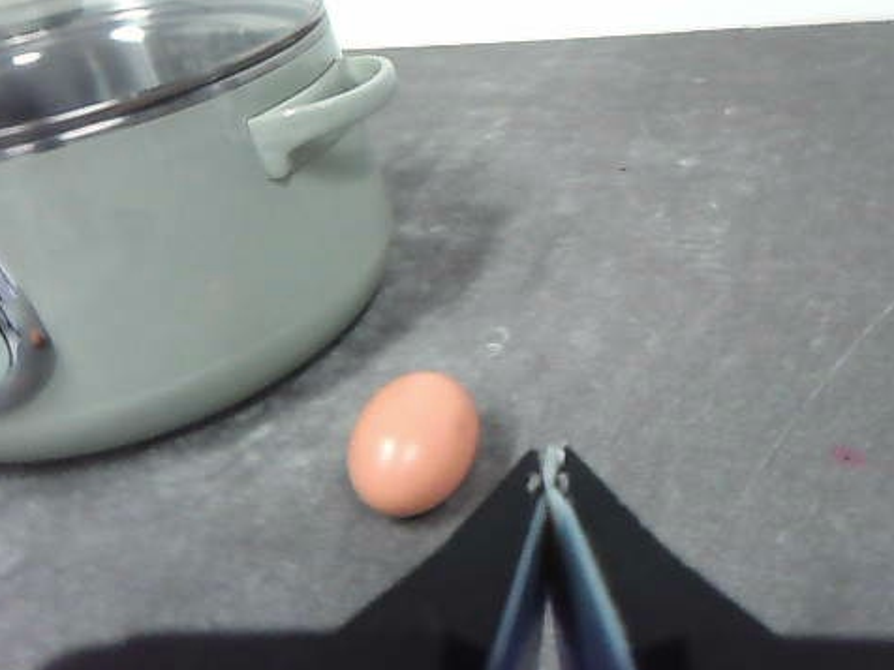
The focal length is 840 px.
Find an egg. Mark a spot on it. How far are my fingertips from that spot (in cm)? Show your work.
Where the fingertips would meet: at (549, 470), depth ≈ 13.4 cm
Egg: at (414, 443), depth ≈ 28.4 cm
Forward = object depth - fingertip depth = 28.4 - 13.4 = 15.0 cm
Right of the fingertips ≈ -4.6 cm
Down from the fingertips ≈ 2.0 cm
Straight-line distance = sqrt(forward^2 + right^2 + down^2) = sqrt(15.0^2 + (-4.6)^2 + 2.0^2) = 15.8 cm
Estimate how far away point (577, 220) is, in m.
0.475
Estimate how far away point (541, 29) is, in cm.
78.8
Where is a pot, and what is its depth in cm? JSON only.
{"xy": [143, 254], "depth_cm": 29.8}
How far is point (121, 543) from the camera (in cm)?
30.8
